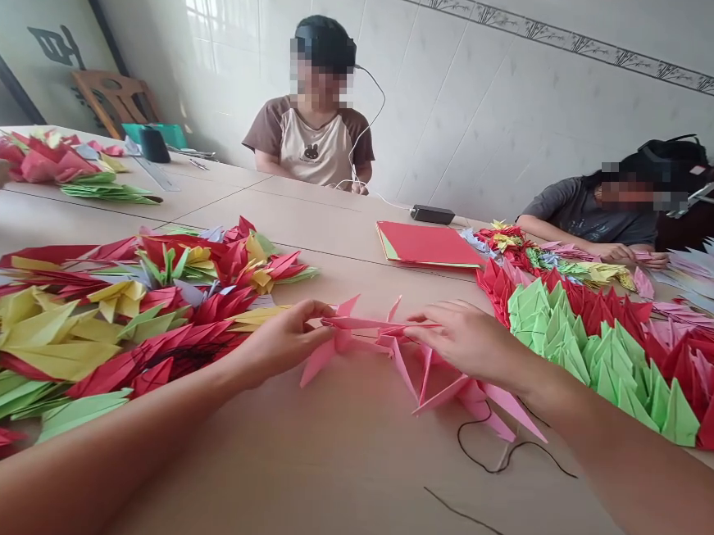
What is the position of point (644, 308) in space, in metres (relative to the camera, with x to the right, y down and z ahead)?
(0.648, 0.121, 0.521)

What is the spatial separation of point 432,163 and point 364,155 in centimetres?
82.9

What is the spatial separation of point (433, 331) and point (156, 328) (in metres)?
0.292

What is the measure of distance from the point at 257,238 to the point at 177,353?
0.924 feet

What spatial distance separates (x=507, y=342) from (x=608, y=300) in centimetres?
46.4

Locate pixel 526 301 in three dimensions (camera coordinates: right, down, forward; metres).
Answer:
(0.299, 0.079, 0.426)

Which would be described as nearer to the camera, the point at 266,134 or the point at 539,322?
the point at 539,322

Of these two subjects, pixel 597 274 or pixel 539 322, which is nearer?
pixel 539 322

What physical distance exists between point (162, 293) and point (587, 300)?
675mm

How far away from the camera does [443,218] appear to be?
0.812 meters

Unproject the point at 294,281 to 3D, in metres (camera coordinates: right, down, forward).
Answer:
(-0.102, 0.031, 0.439)

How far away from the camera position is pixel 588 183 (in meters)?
0.955

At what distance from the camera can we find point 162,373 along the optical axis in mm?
242

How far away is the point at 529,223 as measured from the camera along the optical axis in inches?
36.33

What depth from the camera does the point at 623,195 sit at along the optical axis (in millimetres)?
832

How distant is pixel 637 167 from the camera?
79.6 centimetres

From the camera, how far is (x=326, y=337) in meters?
0.278

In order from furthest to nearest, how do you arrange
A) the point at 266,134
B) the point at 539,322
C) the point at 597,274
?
the point at 266,134 → the point at 597,274 → the point at 539,322

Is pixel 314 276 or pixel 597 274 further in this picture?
pixel 597 274

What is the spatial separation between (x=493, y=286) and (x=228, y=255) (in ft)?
1.584

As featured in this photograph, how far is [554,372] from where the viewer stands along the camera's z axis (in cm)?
18.9

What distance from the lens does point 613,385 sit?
308mm

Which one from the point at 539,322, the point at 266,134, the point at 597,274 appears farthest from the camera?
the point at 266,134
